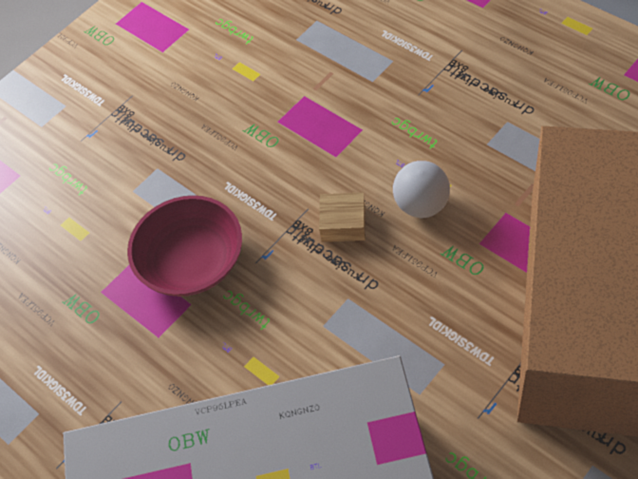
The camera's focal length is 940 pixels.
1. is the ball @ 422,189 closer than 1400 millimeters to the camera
yes
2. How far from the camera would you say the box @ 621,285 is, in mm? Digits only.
541
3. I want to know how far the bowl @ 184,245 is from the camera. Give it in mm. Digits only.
677
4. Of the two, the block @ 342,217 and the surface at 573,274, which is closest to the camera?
surface at 573,274
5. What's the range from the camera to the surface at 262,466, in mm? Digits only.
506
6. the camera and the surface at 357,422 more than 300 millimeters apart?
yes
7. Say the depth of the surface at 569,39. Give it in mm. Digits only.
748
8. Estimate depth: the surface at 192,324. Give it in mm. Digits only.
645
